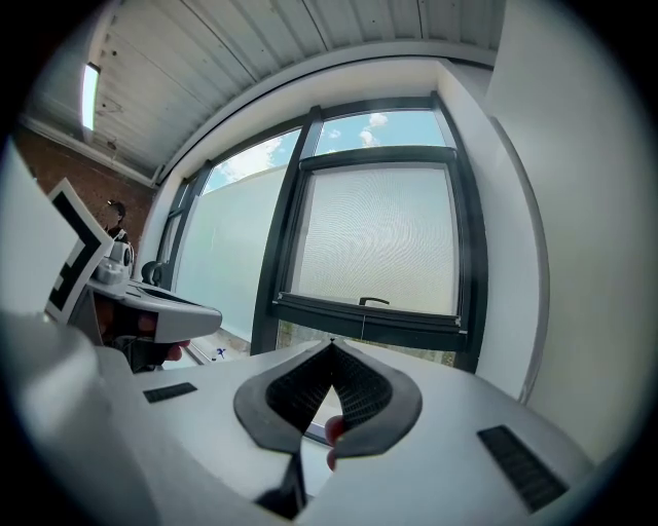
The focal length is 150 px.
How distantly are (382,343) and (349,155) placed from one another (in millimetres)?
905

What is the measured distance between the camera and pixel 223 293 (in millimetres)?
979

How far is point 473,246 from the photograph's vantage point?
47.1cm

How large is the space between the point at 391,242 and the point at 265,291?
0.625 metres

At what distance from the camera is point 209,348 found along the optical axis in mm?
984

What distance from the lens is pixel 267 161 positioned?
110.0 centimetres

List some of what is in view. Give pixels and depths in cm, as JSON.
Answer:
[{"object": "handle", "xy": [365, 299], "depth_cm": 62.9}]

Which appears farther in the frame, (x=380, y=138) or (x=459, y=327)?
(x=380, y=138)

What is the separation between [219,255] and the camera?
1.065 m

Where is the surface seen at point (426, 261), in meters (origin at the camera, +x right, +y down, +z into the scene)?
(0.401, -0.009, 0.608)

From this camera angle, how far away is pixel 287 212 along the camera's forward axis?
2.552 ft

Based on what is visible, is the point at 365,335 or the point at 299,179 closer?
the point at 365,335

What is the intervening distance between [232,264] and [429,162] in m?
1.336

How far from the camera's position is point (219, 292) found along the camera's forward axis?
999 millimetres

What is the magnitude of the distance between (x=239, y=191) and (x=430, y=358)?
168.7 centimetres

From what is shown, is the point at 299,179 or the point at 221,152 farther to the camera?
the point at 221,152

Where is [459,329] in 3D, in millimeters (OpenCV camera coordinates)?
(456, 237, 445)

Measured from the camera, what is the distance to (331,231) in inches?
30.62
